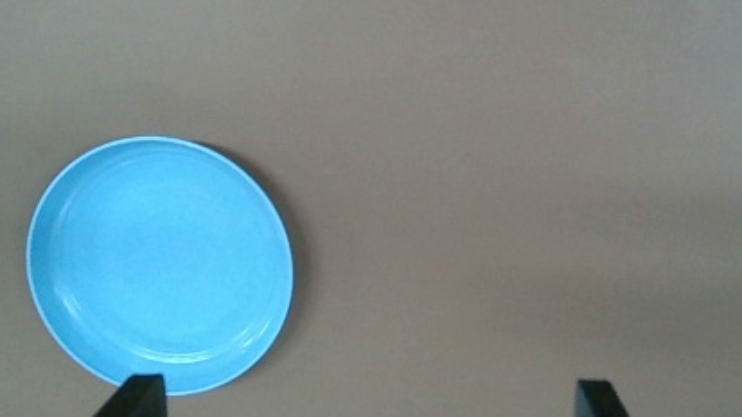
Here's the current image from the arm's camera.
I need the distance from the fingertips to the blue plate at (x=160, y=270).
Around 413 millimetres.
